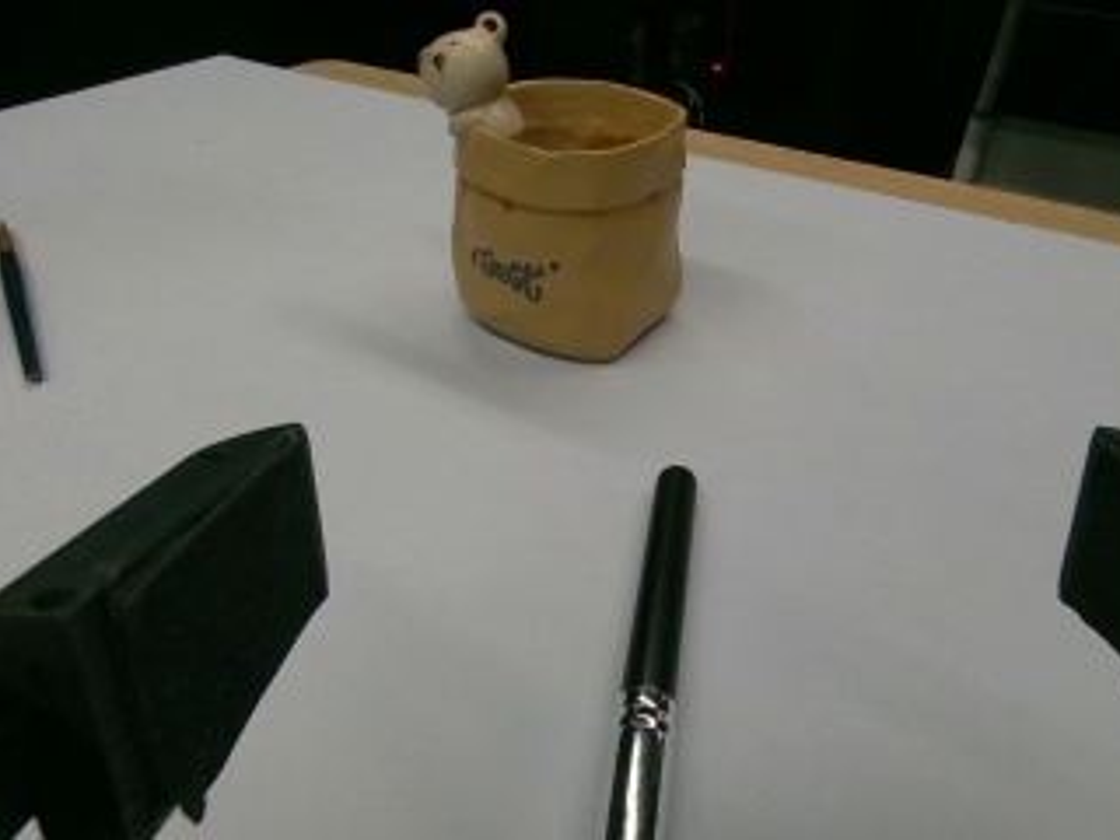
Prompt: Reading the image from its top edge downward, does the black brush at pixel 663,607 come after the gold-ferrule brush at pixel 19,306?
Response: yes

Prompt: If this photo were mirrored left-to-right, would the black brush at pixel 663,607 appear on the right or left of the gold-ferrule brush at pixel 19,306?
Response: left

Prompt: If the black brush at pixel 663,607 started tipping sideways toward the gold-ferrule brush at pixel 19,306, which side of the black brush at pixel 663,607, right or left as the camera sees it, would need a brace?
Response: left

